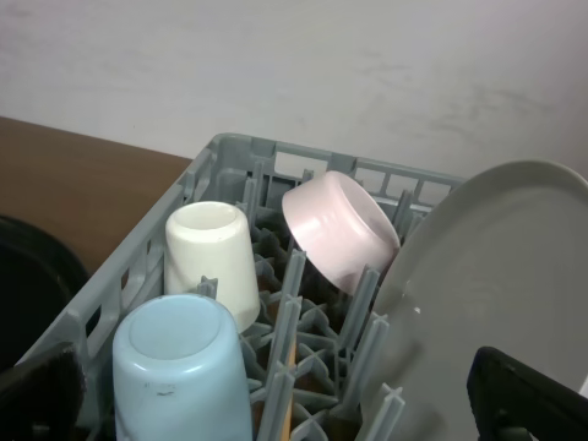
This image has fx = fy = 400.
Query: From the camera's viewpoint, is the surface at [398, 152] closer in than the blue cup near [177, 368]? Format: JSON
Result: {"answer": false}
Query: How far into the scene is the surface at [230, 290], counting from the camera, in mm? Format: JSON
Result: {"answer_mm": 277}
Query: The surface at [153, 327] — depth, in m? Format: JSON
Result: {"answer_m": 0.18}
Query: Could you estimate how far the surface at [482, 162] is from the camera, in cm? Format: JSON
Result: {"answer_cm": 58}
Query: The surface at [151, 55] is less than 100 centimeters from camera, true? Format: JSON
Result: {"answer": true}
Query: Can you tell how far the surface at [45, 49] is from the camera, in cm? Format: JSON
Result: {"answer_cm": 59}
